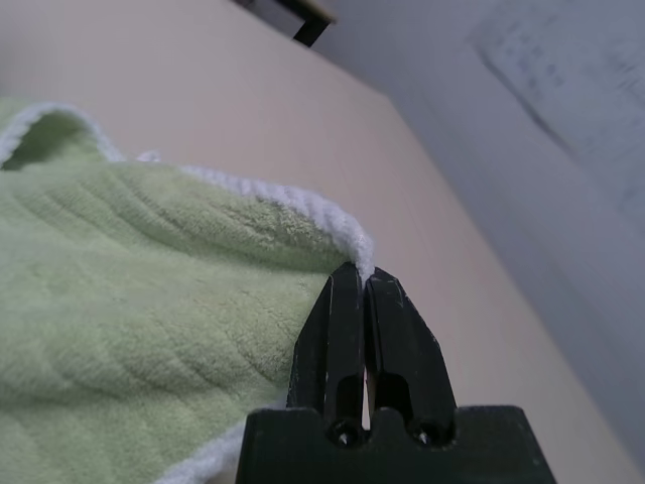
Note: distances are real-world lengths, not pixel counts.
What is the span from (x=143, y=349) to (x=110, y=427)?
26 millimetres

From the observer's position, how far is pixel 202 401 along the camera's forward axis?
13.0cm

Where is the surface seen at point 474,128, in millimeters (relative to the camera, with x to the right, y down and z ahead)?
(507, -366, 1284)

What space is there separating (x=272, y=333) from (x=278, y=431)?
2.70 inches

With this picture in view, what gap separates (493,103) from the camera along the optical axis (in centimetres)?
124.7

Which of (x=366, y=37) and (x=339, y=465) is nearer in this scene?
(x=339, y=465)

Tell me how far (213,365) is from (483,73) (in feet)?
4.61

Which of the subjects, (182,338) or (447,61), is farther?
(447,61)

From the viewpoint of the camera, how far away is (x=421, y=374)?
0.08m

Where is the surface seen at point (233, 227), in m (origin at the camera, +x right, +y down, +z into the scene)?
(-0.032, -0.005, 0.149)

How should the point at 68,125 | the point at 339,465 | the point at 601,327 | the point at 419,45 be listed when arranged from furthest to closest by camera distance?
the point at 419,45 → the point at 601,327 → the point at 68,125 → the point at 339,465

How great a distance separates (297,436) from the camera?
0.215 feet

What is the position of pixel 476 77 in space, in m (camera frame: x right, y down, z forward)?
(0.517, -0.536, 1.287)

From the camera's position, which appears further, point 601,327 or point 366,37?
point 366,37

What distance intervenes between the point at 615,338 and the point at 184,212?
121.9 centimetres

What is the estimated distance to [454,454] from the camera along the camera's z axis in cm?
6.1

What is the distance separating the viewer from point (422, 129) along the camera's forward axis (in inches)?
55.25

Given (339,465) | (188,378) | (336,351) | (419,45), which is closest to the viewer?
(339,465)

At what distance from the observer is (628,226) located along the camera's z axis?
1010mm

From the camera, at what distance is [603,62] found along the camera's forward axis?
1.06 metres

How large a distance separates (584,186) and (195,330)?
48.58 inches

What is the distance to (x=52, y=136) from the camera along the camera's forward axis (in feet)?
0.68

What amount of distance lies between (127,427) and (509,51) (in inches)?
56.39
